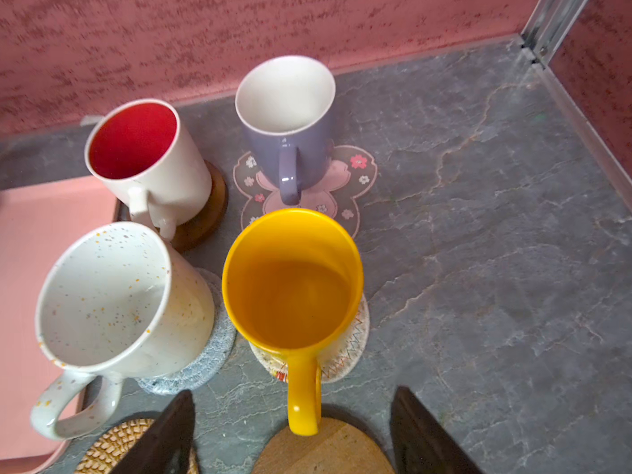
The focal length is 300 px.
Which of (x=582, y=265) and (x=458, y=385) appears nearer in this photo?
(x=458, y=385)

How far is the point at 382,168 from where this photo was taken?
327mm

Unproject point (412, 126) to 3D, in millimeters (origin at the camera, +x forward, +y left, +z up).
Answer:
(348, -106, 116)

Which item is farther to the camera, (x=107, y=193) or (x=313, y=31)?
(x=313, y=31)

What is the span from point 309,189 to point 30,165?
372 mm

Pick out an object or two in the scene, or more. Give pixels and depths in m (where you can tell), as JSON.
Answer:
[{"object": "speckled mug", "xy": [115, 301], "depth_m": 0.236}, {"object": "beige woven coaster", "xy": [348, 351]}, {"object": "grey crochet coaster", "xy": [199, 370], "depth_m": 0.244}, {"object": "yellow mug", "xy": [292, 291]}]

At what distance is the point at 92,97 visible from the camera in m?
0.391

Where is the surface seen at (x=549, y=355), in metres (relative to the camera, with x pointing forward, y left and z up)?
(0.247, -0.175, -0.084)

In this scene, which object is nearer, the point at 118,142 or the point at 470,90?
the point at 118,142

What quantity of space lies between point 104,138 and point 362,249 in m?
0.250

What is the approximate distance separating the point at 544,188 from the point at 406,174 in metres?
0.125

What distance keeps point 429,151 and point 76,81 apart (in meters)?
0.447

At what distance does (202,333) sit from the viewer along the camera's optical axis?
22.6cm

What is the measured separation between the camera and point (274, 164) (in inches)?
10.47

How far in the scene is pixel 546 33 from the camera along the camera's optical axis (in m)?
0.409

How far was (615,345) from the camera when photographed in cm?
24.8

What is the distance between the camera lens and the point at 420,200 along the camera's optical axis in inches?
12.14

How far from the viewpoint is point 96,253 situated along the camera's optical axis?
20.5 centimetres
